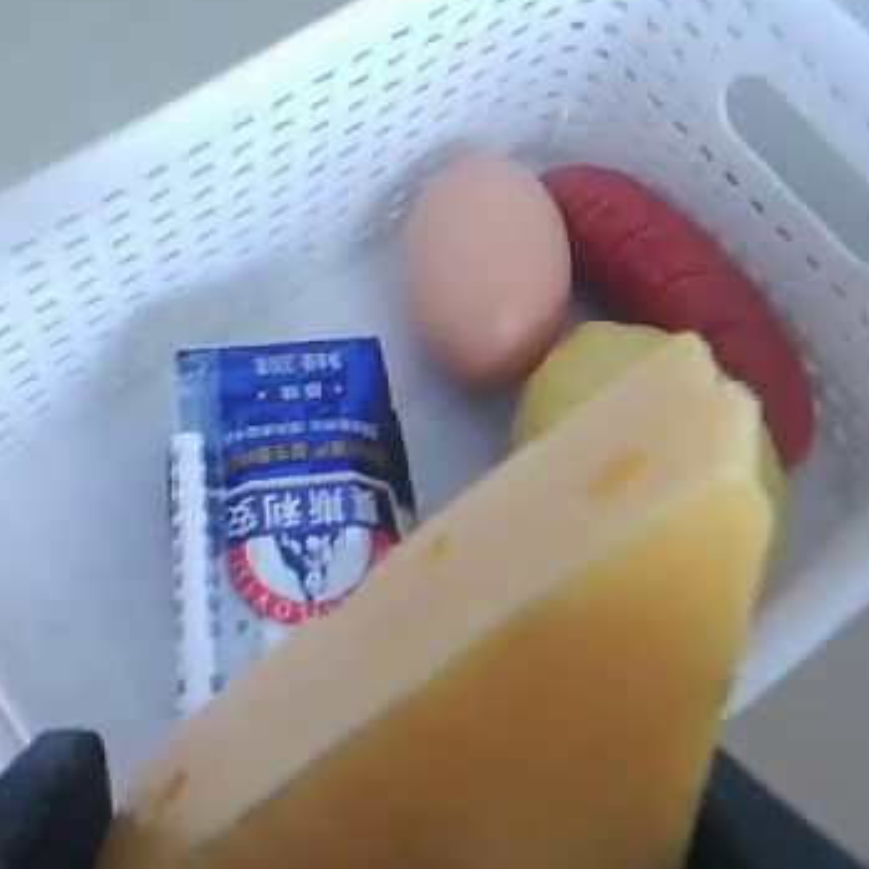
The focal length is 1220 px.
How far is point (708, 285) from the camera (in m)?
0.296
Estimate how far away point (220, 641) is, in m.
0.232
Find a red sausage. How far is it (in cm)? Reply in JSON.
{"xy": [643, 257], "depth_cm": 29.9}
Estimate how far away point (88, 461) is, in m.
0.295
